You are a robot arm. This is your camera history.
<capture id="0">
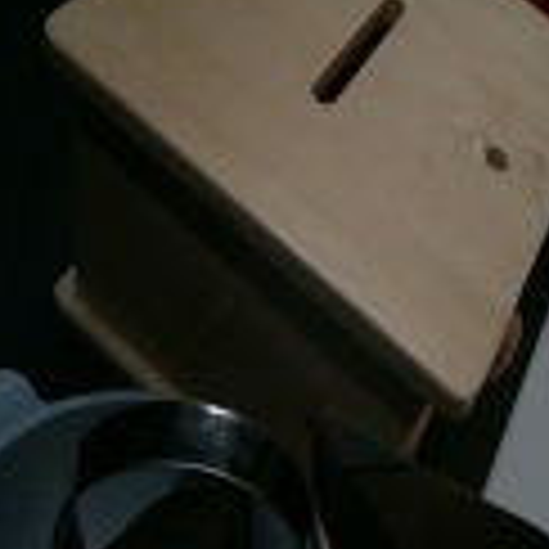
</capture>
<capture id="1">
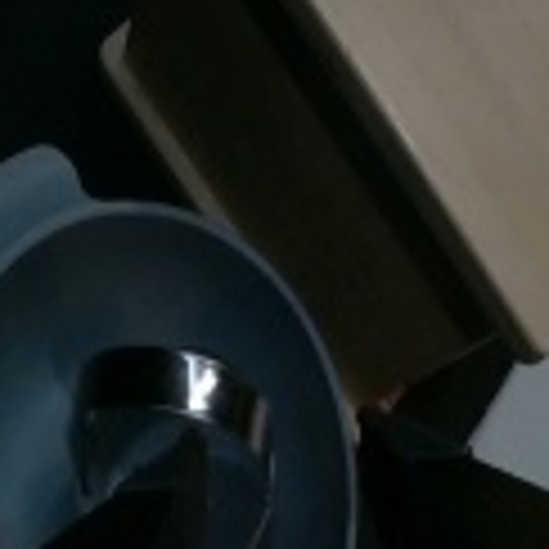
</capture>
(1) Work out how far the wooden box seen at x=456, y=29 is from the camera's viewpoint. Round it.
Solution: 18 centimetres
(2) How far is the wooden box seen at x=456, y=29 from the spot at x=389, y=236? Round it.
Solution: 4 centimetres
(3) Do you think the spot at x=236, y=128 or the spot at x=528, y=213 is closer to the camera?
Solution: The spot at x=528, y=213
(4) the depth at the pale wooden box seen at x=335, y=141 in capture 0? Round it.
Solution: 20 centimetres
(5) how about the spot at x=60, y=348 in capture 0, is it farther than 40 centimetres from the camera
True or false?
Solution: False
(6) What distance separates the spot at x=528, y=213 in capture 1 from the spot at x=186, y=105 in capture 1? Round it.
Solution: 11 centimetres
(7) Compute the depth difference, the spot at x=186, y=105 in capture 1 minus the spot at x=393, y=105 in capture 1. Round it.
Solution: 6 centimetres
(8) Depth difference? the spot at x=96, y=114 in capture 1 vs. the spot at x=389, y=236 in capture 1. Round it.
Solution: 6 centimetres
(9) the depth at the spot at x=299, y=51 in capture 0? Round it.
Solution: 21 centimetres
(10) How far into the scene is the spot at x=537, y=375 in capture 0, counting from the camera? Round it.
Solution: 30 centimetres
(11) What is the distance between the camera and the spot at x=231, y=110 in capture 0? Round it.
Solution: 19 centimetres
